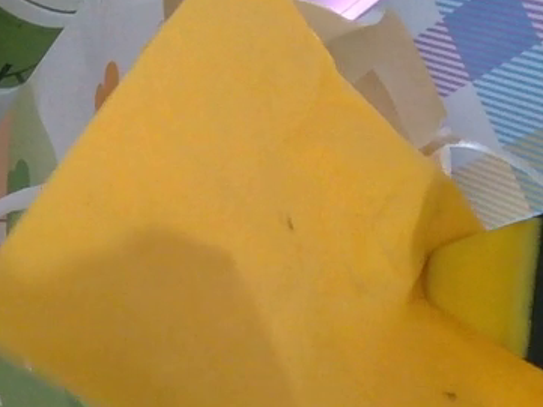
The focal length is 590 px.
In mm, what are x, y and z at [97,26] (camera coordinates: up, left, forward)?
(49, 48, 165)

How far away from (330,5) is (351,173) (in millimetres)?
432

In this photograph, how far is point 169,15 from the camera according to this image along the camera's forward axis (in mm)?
145

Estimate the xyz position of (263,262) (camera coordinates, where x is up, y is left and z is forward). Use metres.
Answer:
(-0.014, 0.002, 0.135)

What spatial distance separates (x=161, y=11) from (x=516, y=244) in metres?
0.104

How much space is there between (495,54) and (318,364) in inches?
26.35

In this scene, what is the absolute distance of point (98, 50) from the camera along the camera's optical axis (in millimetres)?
164

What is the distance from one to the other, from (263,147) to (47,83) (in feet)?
0.281

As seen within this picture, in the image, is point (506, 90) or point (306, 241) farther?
point (506, 90)

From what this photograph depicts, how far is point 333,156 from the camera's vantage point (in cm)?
16.2

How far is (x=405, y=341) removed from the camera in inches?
6.33

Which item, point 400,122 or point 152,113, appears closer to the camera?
point 152,113

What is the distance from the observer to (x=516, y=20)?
0.699m

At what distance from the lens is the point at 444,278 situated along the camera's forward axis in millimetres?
168

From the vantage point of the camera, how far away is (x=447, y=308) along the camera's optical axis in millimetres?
165

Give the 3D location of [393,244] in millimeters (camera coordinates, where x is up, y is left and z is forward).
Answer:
(-12, -34, 169)

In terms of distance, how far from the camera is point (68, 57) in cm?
17.8

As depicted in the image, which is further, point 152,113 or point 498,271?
point 498,271

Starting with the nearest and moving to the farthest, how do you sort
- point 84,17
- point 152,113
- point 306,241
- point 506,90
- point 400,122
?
point 152,113, point 306,241, point 84,17, point 400,122, point 506,90

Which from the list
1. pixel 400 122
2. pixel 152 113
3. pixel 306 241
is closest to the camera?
pixel 152 113

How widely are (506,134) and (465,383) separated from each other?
2.035 feet

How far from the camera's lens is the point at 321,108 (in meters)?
0.163

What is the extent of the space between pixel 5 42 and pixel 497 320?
0.311 meters
